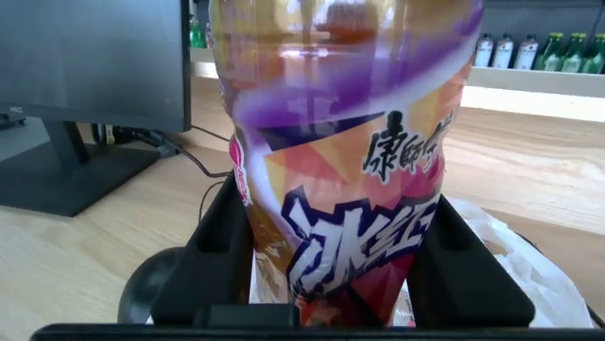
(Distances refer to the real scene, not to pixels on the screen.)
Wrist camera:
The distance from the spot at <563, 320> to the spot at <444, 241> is 19.6 cm.
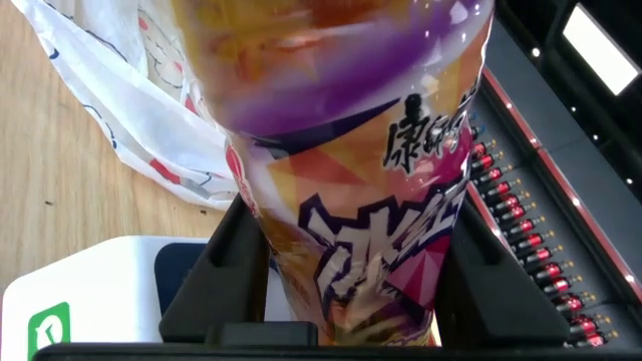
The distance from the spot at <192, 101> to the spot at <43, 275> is 23.5 cm.
